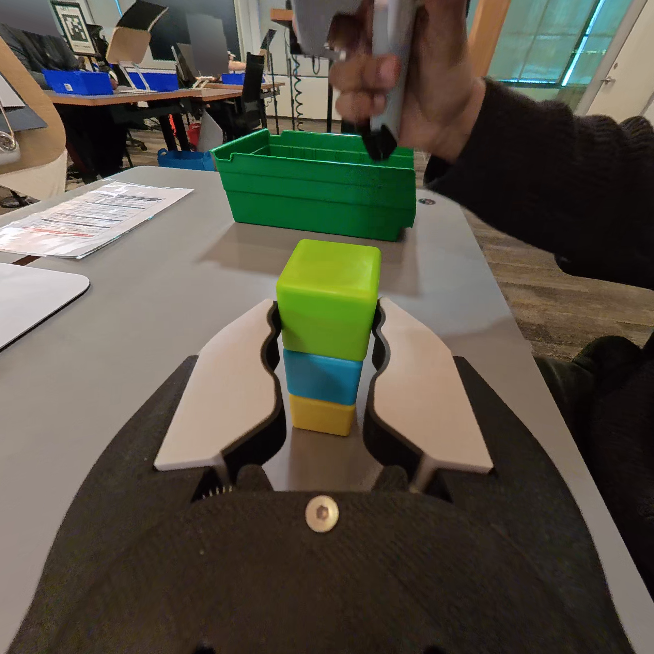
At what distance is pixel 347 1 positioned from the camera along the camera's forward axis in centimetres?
17.9

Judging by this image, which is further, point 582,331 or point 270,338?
point 582,331

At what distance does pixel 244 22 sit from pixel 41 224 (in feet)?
22.978

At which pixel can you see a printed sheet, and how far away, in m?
(92, 219), 0.444 m

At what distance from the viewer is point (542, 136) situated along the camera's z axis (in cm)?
22.8

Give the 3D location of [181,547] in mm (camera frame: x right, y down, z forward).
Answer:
(-24, 37, 46)

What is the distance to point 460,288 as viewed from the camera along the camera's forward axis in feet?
1.097

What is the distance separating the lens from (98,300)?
0.967 feet

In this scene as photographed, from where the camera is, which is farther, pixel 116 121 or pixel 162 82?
pixel 162 82

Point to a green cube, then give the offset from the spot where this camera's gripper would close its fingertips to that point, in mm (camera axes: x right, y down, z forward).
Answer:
(327, 283), offset (2, -8, -32)

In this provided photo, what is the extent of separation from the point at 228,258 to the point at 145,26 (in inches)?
103.08

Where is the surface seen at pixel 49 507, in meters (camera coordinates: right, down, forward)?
(-0.159, 0.104, 0.157)

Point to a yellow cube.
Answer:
(322, 414)

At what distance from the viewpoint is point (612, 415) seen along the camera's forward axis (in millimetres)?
236

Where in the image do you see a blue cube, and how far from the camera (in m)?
(322, 377), 0.146 m

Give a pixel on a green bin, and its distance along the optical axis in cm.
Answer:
(318, 187), 38.0 cm

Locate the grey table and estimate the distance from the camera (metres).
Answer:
(141, 318), 0.277 metres

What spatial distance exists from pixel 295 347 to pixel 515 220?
26.7cm

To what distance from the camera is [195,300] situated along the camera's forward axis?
300 millimetres

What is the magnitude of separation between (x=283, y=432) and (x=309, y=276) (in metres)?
0.063

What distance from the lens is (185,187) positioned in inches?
22.57

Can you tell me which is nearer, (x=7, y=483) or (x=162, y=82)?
(x=7, y=483)

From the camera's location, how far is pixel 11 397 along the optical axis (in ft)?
0.681
